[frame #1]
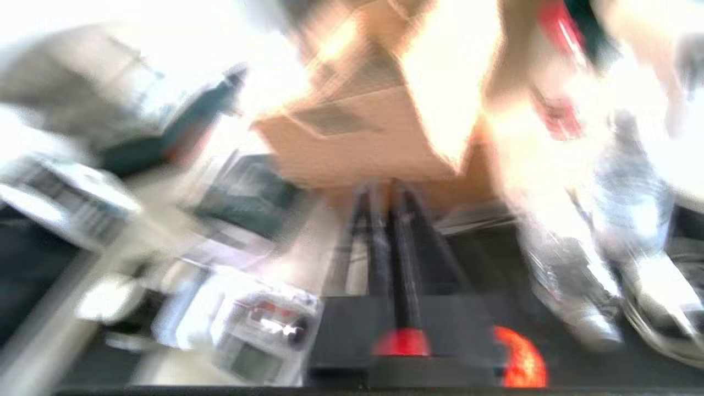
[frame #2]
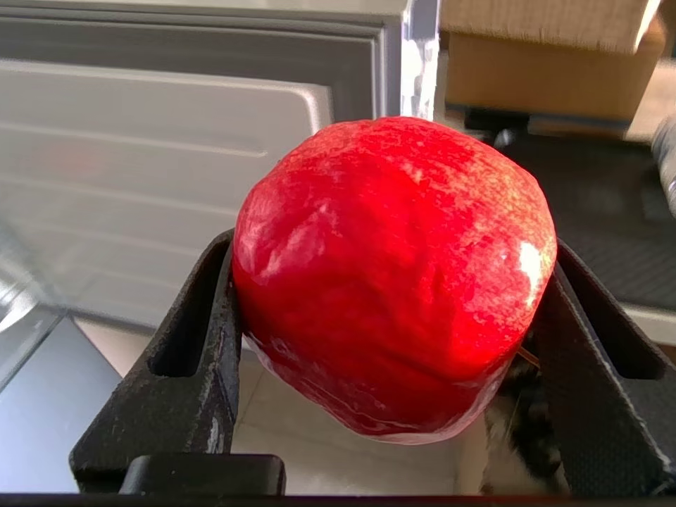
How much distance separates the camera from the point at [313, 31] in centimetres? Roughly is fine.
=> Close to 24 cm.
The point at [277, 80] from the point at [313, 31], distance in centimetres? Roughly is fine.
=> I get 4 cm.
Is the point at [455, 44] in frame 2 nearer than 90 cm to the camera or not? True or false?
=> True
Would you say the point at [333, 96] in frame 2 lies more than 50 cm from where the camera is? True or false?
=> False
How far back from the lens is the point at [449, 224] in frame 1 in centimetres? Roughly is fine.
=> About 60 cm.
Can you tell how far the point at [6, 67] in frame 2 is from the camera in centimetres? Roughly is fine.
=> I'd say 32 cm.
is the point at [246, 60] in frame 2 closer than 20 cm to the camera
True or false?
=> False
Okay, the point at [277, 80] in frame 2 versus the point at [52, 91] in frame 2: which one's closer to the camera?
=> It looks like the point at [277, 80] in frame 2 is nearer.
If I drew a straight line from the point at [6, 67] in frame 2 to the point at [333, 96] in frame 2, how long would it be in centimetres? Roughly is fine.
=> About 24 cm apart.
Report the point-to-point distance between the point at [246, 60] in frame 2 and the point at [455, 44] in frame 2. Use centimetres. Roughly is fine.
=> It's about 52 cm.
